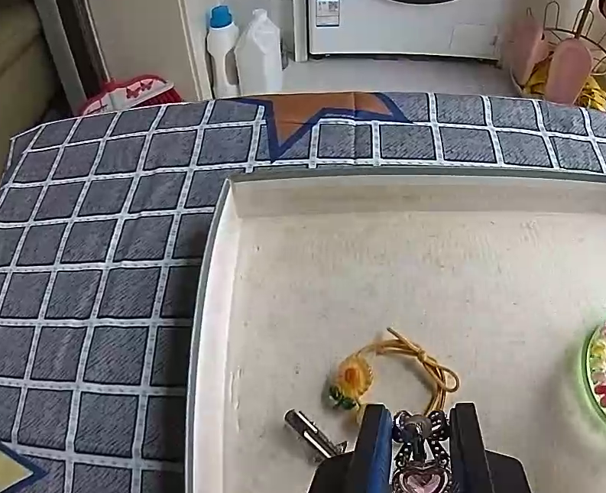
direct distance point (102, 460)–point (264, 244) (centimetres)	15.1
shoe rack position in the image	(588, 14)
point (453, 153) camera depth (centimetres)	31.3
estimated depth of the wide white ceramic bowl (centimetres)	not visible
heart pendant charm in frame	yes
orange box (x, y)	no orange box in view
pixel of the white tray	(234, 264)
